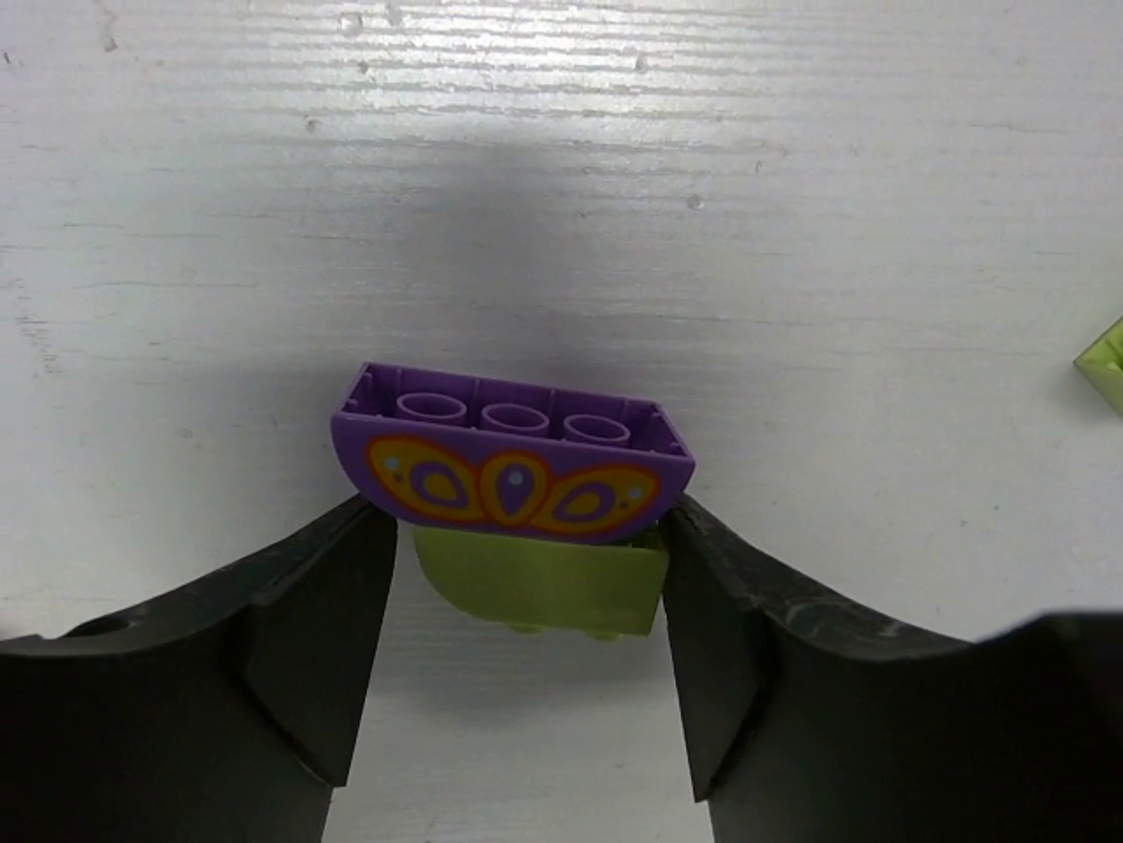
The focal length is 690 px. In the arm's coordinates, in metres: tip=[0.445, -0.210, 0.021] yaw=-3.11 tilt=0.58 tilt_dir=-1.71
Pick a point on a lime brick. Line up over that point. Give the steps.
Lime brick: at (541, 582)
Going straight down, the gripper lands at: (523, 505)
Offset right in the picture ≈ 0.002 m
Offset up in the picture ≈ -0.005 m
Picture right, in the arm's axes = (cos(yaw), sin(yaw)) = (cos(-3.11), sin(-3.11)) = (-1.000, -0.032)
Picture up, in the arm's axes = (-sin(yaw), cos(yaw)) = (0.032, -1.000)
Move = offset right · picture right + offset up · picture up = 0.002 · (-1.000, -0.032) + (-0.005) · (0.032, -1.000) = (-0.002, 0.005) m
New position = tip + move = (0.445, -0.210) + (-0.002, 0.005) = (0.443, -0.205) m
Length of the move = √((-0.002)² + 0.005²) = 0.005 m
Lined up already (within 0.02 m)? 0.005 < 0.02, so yes
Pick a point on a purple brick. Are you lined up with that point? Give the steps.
Purple brick: at (511, 461)
Going straight down, the gripper lands at: (523, 505)
Offset right in the picture ≈ -0.003 m
Offset up in the picture ≈ 0.020 m
Picture right, in the arm's axes = (cos(yaw), sin(yaw)) = (cos(-3.11), sin(-3.11)) = (-1.000, -0.032)
Picture up, in the arm's axes = (-sin(yaw), cos(yaw)) = (0.032, -1.000)
Move = offset right · picture right + offset up · picture up = -0.003 · (-1.000, -0.032) + 0.020 · (0.032, -1.000) = (0.004, -0.020) m
New position = tip + move = (0.445, -0.210) + (0.004, -0.020) = (0.449, -0.230) m
Length of the move = √(0.004² + (-0.020)²) = 0.02040 m
Lined up (within 0.02 m)? 0.02040 ≥ 0.02, so no
